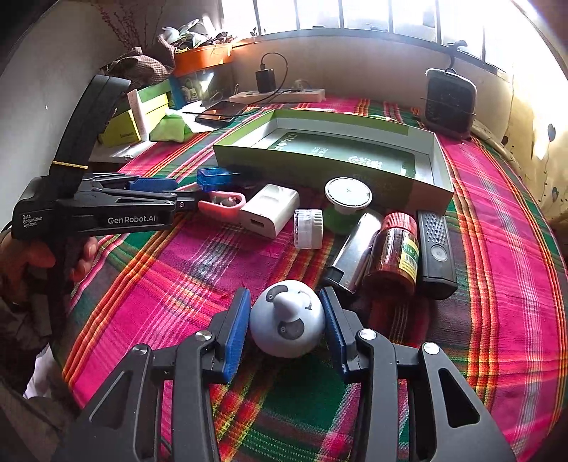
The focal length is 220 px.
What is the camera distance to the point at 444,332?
9.8 cm

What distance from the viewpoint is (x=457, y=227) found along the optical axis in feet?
0.496

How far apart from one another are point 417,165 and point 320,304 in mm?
222

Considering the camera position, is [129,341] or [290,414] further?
[129,341]

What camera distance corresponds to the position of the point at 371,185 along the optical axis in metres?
0.167

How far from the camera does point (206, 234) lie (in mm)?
177

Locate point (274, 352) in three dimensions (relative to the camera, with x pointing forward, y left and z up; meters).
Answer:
(0.096, 0.004, -0.055)

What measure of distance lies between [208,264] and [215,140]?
10.37 inches

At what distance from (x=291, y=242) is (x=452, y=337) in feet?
0.436

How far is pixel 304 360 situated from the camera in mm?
104

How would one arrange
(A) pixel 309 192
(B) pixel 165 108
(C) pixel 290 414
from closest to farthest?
(C) pixel 290 414 → (A) pixel 309 192 → (B) pixel 165 108

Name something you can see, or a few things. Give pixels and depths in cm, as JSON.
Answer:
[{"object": "green box", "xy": [431, 160], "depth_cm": 21.8}, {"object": "brown spice jar", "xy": [394, 249], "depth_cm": 11.1}, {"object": "plaid bedspread", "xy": [160, 284], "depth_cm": 14.5}, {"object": "white round panda toy", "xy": [287, 320], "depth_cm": 9.8}]

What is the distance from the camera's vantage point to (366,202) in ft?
0.460

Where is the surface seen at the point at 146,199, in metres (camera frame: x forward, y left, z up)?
(0.123, 0.090, 0.026)

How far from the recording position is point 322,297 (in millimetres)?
110

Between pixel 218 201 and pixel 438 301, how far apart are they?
189mm

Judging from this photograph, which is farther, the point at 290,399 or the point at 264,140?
the point at 264,140

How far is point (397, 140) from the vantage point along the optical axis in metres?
0.246
